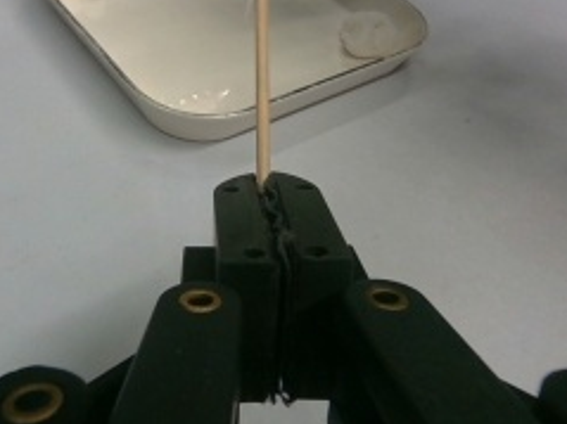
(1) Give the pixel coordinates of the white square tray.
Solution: column 233, row 121
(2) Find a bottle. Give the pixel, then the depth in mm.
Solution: I'd need a view that shows the bottle, and this one doesn't.
